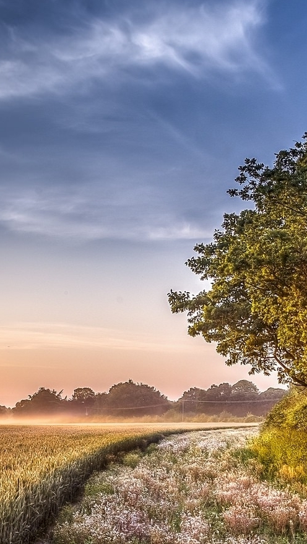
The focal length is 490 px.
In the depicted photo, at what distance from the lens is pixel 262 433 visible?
2681 cm

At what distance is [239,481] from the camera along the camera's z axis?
12.8 meters

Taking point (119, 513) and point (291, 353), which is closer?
point (119, 513)

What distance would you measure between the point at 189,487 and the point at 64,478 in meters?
3.55

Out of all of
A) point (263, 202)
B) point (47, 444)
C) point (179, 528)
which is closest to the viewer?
point (179, 528)

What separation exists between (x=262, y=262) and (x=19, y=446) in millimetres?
12030

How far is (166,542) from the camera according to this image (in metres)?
7.28

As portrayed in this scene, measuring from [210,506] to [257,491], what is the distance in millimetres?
1335

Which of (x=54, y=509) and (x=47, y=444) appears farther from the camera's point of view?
(x=47, y=444)

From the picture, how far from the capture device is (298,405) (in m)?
22.0

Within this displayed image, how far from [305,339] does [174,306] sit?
10.8 meters

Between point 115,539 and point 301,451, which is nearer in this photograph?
point 115,539

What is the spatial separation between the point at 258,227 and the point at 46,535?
15871 mm

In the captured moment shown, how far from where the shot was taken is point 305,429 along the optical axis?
20054 mm

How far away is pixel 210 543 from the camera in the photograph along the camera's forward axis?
7.09 metres

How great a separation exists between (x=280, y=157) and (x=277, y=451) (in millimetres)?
13093

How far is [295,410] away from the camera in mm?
21518

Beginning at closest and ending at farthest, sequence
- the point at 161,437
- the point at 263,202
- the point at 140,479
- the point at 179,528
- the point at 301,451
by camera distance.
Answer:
the point at 179,528
the point at 140,479
the point at 301,451
the point at 263,202
the point at 161,437

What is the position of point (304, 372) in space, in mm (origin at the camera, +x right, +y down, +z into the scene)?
(6150, 4079, 19247)

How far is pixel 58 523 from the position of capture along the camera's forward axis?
343 inches

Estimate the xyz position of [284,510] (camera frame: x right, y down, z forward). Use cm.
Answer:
(254, 462, 890)

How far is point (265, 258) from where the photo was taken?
52.6 feet

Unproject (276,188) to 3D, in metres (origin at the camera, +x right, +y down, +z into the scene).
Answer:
(5.29, -3.55, 21.17)
